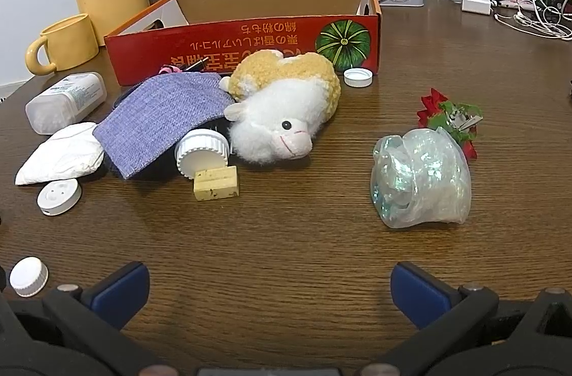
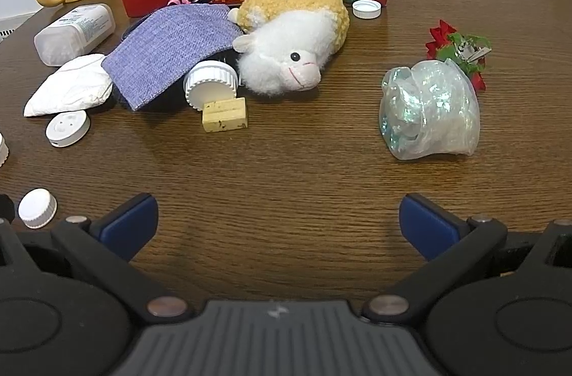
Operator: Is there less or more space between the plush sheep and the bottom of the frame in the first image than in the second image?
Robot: Less
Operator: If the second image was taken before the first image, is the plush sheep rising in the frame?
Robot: No
